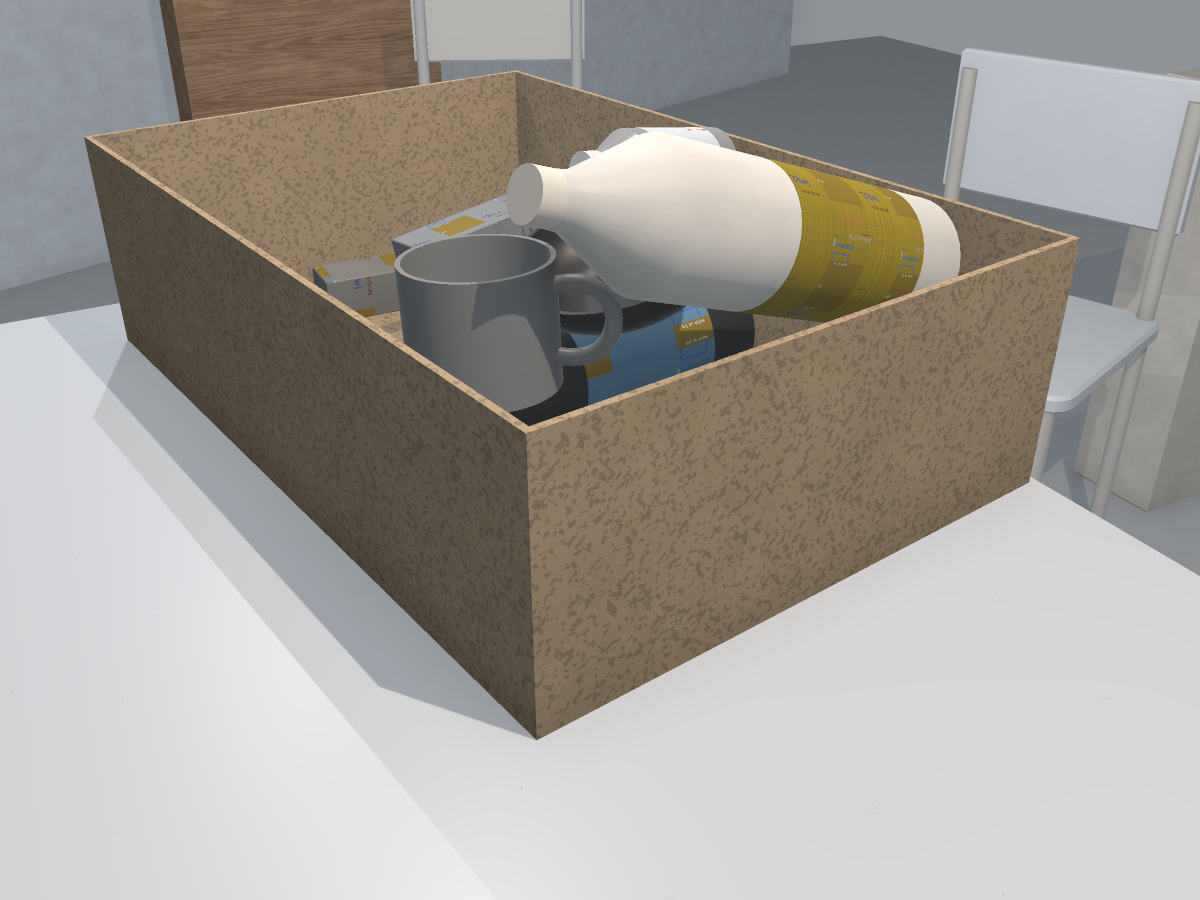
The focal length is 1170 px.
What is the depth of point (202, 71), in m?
3.133
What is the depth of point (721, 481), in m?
0.580
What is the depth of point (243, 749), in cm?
56.5
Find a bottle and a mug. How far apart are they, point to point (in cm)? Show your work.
Bottle: pixel (736, 229), depth ≈ 60.6 cm
Mug: pixel (496, 316), depth ≈ 61.8 cm
Offset across the image ≈ 13.2 cm
Depth offset = 61.8 − 60.6 = 1.2 cm
Straight-line distance = √(offset across the image² + depth offset²) = √(13.2² + 1.2²) = 13.3 cm
